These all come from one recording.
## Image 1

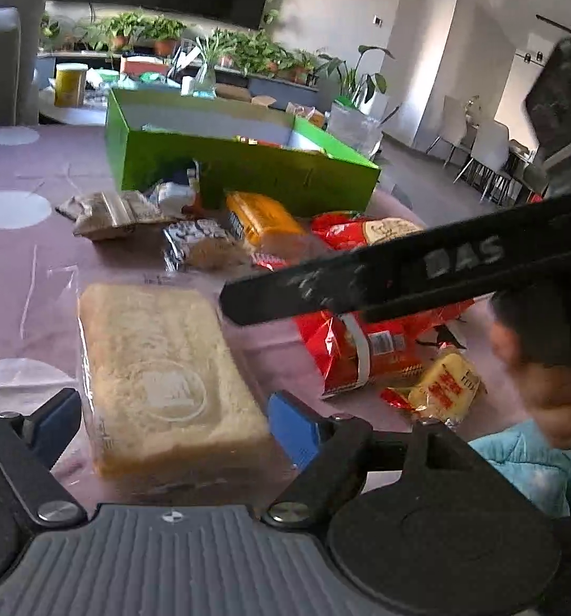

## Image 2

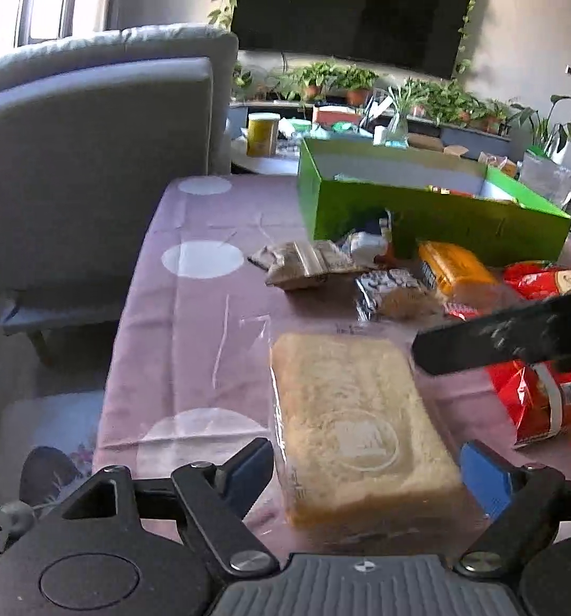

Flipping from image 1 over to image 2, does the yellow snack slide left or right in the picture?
right
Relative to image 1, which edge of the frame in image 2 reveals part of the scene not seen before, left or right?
left
